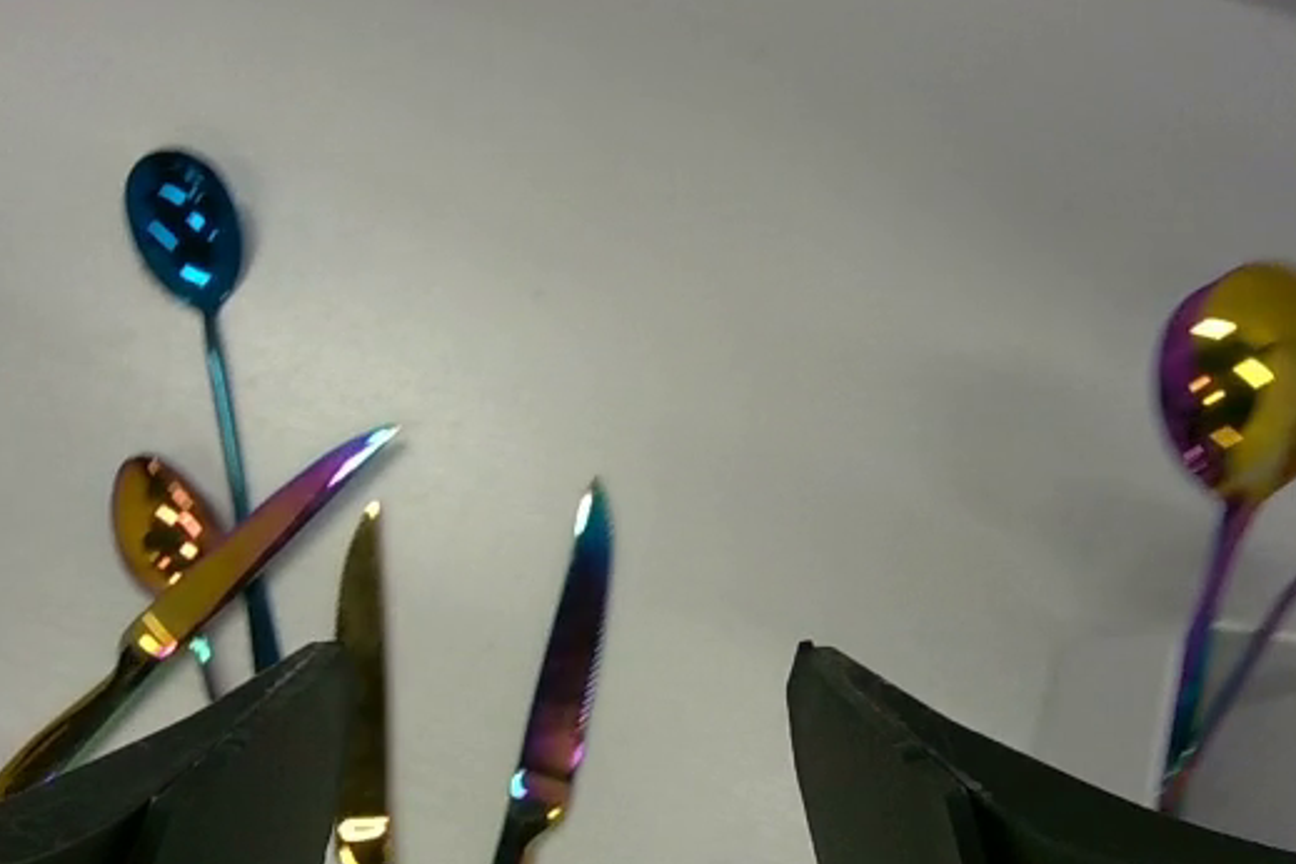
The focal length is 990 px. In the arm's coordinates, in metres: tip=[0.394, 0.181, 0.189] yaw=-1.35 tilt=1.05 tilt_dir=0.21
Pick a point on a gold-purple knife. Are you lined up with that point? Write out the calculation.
Gold-purple knife: pixel (555, 737)
Spot straight below the gripper: (567, 696)
Error right in the picture ≈ -0.003 m
Error up in the picture ≈ -0.015 m
Picture right, in the arm's axes = (cos(yaw), sin(yaw)) = (cos(-1.35), sin(-1.35)) = (0.219, -0.976)
Picture up, in the arm's axes = (-sin(yaw), cos(yaw)) = (0.976, 0.219)
Move = error right × picture right + error up × picture up = -0.003 × (0.219, -0.976) + (-0.015) × (0.976, 0.219) = (-0.015, 0.000) m
Goal = tip + move = (0.394, 0.181) + (-0.015, 0.000) = (0.379, 0.181) m
Length of the move = √((-0.015)² + 0.000²) = 0.015 m
Lined up (within 0.02 m)? 0.015 < 0.02, so yes
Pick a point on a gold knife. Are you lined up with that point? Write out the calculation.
Gold knife: pixel (365, 855)
Spot straight below the gripper: (567, 696)
Error right in the picture ≈ -0.066 m
Error up in the picture ≈ -0.052 m
Picture right, in the arm's axes = (cos(yaw), sin(yaw)) = (cos(-1.35), sin(-1.35)) = (0.219, -0.976)
Picture up, in the arm's axes = (-sin(yaw), cos(yaw)) = (0.976, 0.219)
Move = error right × picture right + error up × picture up = -0.066 × (0.219, -0.976) + (-0.052) × (0.976, 0.219) = (-0.065, 0.053) m
Goal = tip + move = (0.394, 0.181) + (-0.065, 0.053) = (0.329, 0.234) m
Length of the move = √((-0.065)² + 0.053²) = 0.084 m
Lined up (within 0.02 m)? 0.084 ≥ 0.02, so no
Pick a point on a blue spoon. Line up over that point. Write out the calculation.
Blue spoon: pixel (183, 218)
Spot straight below the gripper: (567, 696)
Error right in the picture ≈ -0.132 m
Error up in the picture ≈ 0.162 m
Picture right, in the arm's axes = (cos(yaw), sin(yaw)) = (cos(-1.35), sin(-1.35)) = (0.219, -0.976)
Picture up, in the arm's axes = (-sin(yaw), cos(yaw)) = (0.976, 0.219)
Move = error right × picture right + error up × picture up = -0.132 × (0.219, -0.976) + 0.162 × (0.976, 0.219) = (0.129, 0.164) m
Goal = tip + move = (0.394, 0.181) + (0.129, 0.164) = (0.523, 0.345) m
Length of the move = √(0.129² + 0.164²) = 0.209 m
Lined up to begin with (within 0.02 m)? 0.209 ≥ 0.02, so no
